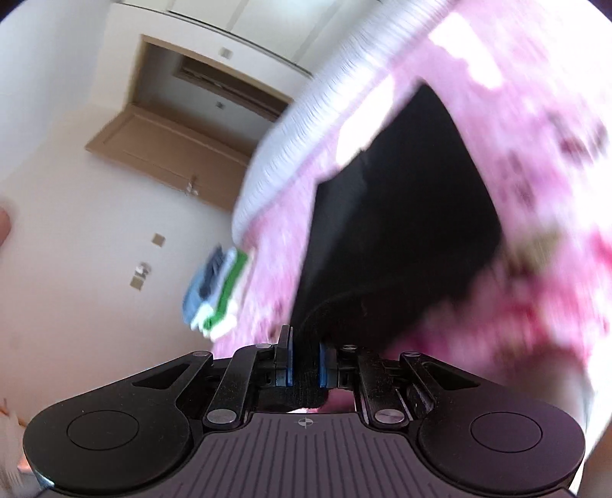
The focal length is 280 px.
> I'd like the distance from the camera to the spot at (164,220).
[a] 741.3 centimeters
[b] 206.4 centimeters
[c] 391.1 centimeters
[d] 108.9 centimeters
b
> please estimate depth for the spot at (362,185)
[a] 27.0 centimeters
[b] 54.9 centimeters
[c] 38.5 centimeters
b
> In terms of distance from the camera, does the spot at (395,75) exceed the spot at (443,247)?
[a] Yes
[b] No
a
